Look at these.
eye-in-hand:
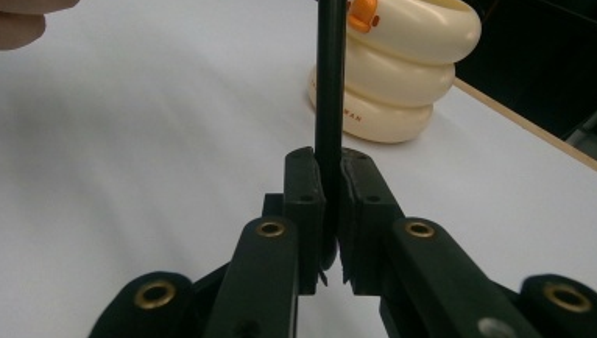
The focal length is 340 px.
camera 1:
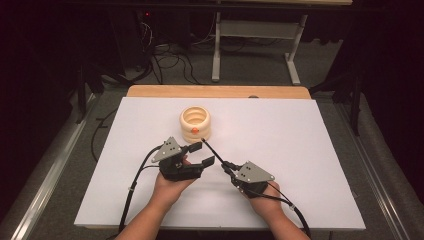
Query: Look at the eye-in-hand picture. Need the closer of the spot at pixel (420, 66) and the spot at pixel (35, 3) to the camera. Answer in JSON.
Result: {"estimate": "spot at pixel (35, 3)"}
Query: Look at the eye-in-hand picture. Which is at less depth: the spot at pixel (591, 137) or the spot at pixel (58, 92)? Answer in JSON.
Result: {"estimate": "spot at pixel (58, 92)"}
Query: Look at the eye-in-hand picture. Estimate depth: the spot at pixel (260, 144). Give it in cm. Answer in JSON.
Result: {"estimate_cm": 21.8}
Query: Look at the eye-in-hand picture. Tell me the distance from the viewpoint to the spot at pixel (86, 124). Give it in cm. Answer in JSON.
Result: {"estimate_cm": 19.2}
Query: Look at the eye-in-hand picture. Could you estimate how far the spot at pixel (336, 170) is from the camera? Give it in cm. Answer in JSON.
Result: {"estimate_cm": 9.8}
